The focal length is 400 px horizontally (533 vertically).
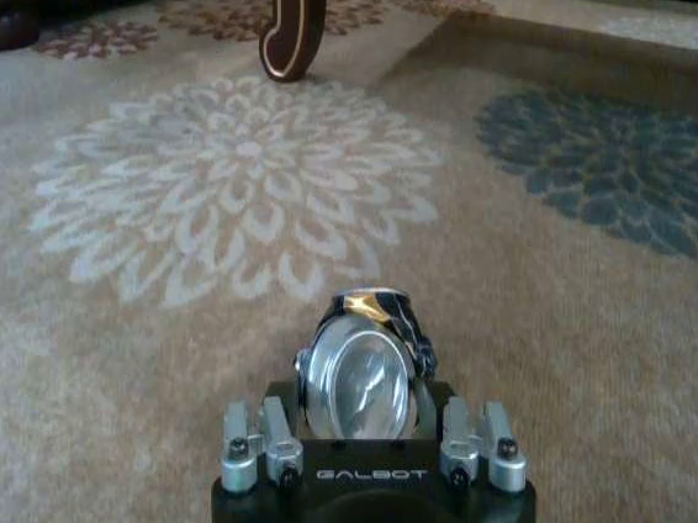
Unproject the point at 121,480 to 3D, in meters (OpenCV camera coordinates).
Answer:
(-0.125, 0.090, 0.214)

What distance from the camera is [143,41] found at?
75.8 cm

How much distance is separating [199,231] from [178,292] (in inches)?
2.62

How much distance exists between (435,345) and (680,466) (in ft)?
0.484

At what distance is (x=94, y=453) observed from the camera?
0.222 meters

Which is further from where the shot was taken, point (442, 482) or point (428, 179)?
point (428, 179)

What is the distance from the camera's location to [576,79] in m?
0.708

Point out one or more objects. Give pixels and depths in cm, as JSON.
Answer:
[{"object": "shiny dark trash", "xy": [365, 373], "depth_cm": 19.0}]

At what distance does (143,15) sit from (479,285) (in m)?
0.908

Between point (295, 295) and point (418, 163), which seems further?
point (418, 163)

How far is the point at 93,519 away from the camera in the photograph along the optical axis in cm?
20.0

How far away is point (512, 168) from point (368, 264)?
0.769 feet

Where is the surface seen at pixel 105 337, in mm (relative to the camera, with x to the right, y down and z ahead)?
(-174, 40, 277)

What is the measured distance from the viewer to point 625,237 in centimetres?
38.8

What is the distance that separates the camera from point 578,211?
1.366 ft

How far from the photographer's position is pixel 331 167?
45.6 cm

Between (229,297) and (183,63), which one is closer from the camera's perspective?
(229,297)

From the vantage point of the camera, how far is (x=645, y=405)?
0.262 m
